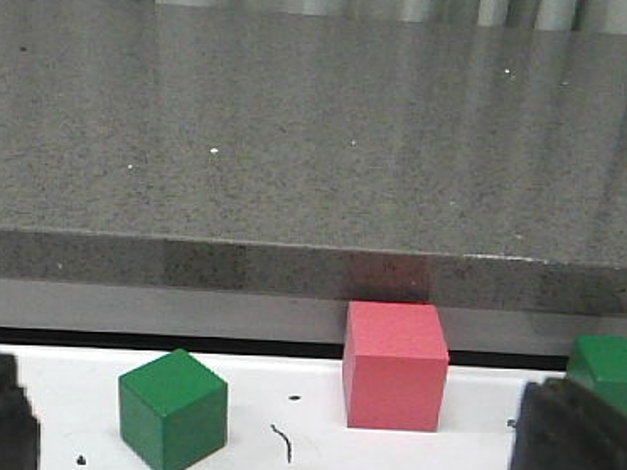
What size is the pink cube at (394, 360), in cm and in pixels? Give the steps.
Physical span ≈ 8.3 cm
Edges: (391, 429), (398, 304)
Span in the image = √((398 - 391)² + (429 - 304)²) = 125 px
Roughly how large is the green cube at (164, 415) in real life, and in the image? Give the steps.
Physical span ≈ 7.6 cm
Edges: (123, 439), (224, 381)
Span in the image = √((224 - 123)² + (439 - 381)²) = 116 px
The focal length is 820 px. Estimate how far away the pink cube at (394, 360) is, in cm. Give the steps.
Depth = focal length · physical span / span in the image = 820 · 8.3 / 125 = 54.4 cm
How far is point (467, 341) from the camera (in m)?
0.608
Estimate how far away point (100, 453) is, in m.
0.516
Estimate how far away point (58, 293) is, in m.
0.591
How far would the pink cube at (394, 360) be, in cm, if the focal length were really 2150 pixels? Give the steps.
Depth = focal length · physical span / span in the image = 2150 · 8.3 / 125 = 142.8 cm
